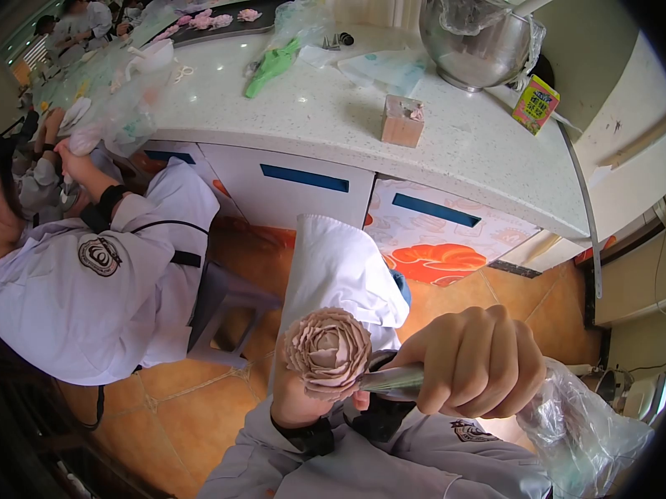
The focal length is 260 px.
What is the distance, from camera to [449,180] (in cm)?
32.4

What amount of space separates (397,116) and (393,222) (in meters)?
0.409

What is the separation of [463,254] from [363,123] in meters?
0.573

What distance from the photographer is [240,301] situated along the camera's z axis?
30.09 inches

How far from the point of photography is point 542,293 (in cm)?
105.0

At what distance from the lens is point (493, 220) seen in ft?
1.690

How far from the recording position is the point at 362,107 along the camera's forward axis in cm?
35.3

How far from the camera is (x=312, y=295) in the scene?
1.299 feet

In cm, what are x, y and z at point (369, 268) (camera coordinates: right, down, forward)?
(6.7, 3.5, 46.7)

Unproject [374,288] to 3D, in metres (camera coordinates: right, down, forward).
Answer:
(0.082, 0.076, 0.500)

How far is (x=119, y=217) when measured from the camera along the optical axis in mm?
314

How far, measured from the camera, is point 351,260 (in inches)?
16.27

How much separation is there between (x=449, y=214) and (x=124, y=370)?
779mm

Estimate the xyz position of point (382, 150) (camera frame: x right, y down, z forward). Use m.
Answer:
(0.068, -0.132, 0.323)

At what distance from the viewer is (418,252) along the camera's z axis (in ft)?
2.639

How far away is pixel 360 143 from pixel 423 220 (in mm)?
355
